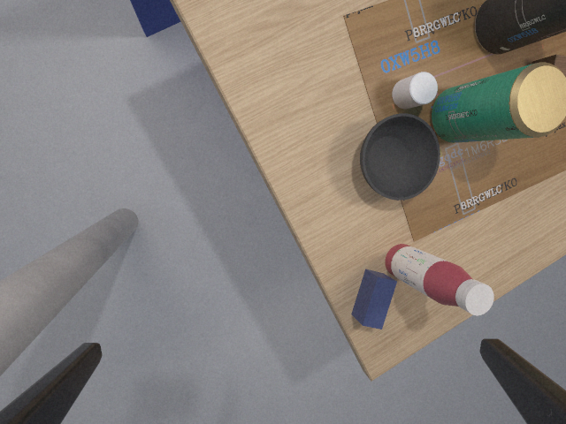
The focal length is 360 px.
For the fingers to point right at the cylinder at pixel (x=415, y=90), the wrist-cam view says move up.
To bring the fingertips to the bowl at pixel (x=400, y=156), the gripper must move 5.3 inches right, 0.5 inches up and 13.6 inches forward.
In the wrist camera view, aligning the jaws with the can at pixel (x=502, y=106) takes a move of 7.7 inches right and 2.7 inches up.
For the fingertips to be even with the block at pixel (x=373, y=299), the arm must advance 11.3 inches.
For the tool tip to get to the can at pixel (x=518, y=23), move it 9.5 inches right, 6.0 inches up and 13.0 inches forward.
To aim the arm at point (x=526, y=23), jog it 9.6 inches right and 5.9 inches up.
Along the gripper's pointing direction, point (x=463, y=237) lies ahead of the fingertips by 14.1 inches.
In the gripper's forward direction, the gap from the tips to the can at pixel (x=502, y=106) measures 10.1 inches.
